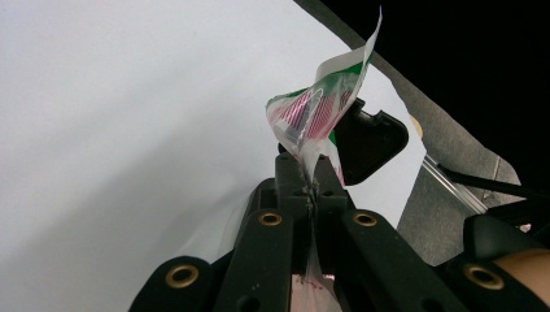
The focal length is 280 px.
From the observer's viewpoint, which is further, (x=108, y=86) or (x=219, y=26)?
(x=219, y=26)

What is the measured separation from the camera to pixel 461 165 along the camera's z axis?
1.383 meters

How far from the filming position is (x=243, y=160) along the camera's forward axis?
308mm

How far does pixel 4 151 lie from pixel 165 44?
0.610 ft

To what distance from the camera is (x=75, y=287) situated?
216mm

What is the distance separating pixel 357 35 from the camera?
4.354 ft

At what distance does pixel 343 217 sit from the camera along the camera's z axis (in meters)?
0.075

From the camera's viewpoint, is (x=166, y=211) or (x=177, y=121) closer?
(x=166, y=211)

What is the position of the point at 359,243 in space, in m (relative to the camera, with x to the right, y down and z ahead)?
(0.019, 0.020, 0.064)

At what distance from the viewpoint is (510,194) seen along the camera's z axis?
3.699 ft

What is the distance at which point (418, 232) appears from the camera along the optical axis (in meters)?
1.147

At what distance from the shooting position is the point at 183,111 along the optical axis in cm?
30.6

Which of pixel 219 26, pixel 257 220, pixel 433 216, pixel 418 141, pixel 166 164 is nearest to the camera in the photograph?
pixel 257 220

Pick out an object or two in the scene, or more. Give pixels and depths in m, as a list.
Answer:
- white sheet (117, 98): 0.285 m

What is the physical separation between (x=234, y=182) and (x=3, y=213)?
0.612 ft

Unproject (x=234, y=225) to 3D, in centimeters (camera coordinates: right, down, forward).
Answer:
(-4.0, 6.8, 27.7)

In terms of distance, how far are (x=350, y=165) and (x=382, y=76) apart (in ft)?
0.953

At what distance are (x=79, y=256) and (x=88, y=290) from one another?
0.090ft
